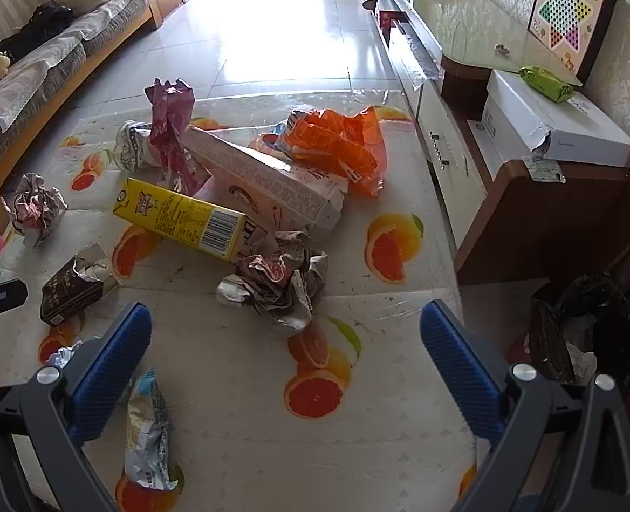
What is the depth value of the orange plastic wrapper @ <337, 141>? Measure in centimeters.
I'd say 28.9 centimeters.
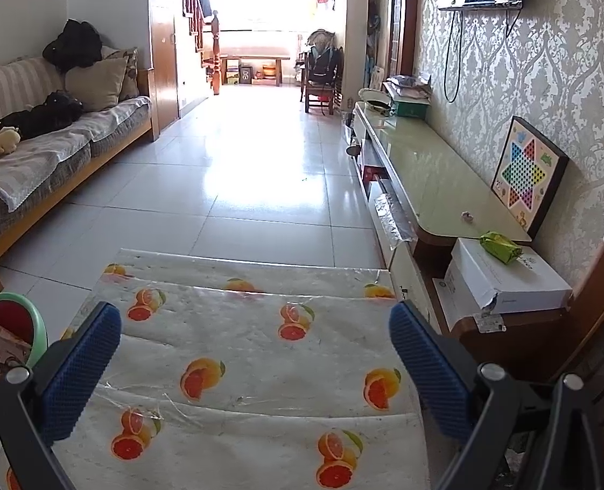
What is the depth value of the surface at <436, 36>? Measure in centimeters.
I'd say 150.5 centimeters.
